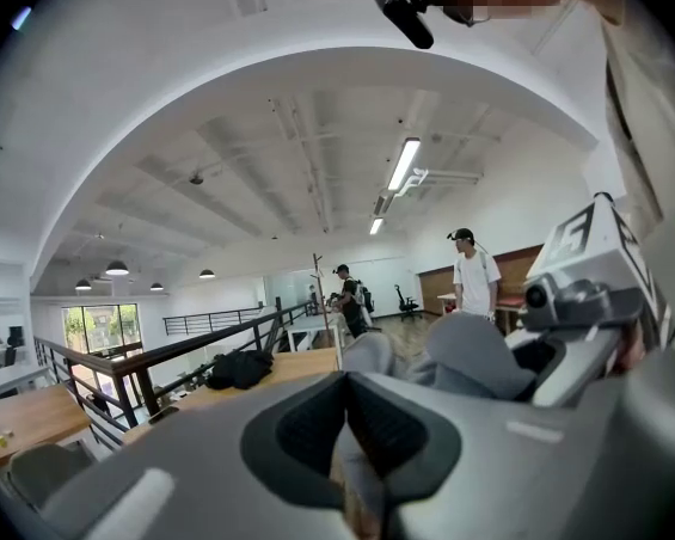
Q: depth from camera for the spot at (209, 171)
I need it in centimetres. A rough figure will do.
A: 266 centimetres
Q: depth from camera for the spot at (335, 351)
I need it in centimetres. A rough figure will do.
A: 141 centimetres
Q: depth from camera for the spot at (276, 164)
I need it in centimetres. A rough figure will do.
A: 314 centimetres
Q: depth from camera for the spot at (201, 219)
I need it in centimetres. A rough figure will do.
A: 455 centimetres
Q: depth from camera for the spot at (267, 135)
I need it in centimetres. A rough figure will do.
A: 241 centimetres
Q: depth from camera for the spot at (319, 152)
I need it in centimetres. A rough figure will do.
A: 277 centimetres
